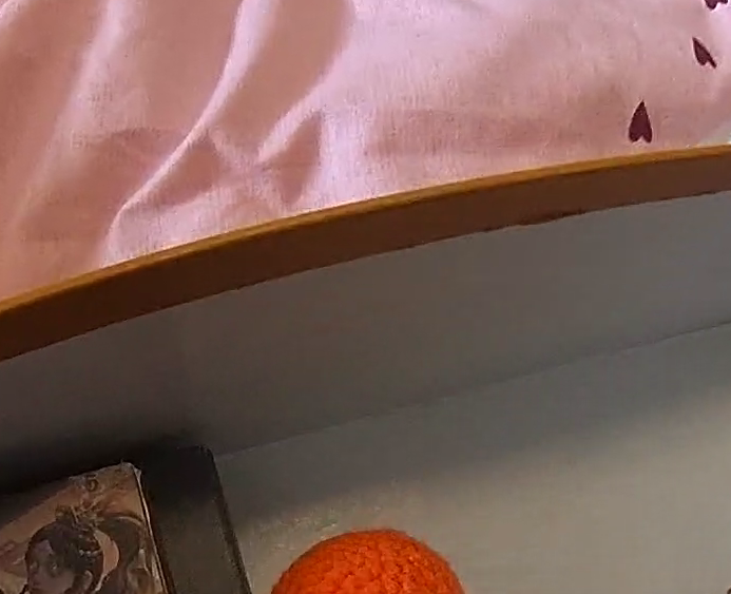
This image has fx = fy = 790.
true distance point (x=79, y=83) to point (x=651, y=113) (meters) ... 0.195
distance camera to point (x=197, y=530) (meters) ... 0.175
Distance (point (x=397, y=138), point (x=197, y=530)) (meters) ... 0.135
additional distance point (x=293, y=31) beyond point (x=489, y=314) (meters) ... 0.090
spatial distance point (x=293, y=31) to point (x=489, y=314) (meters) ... 0.145
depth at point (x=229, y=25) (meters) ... 0.271
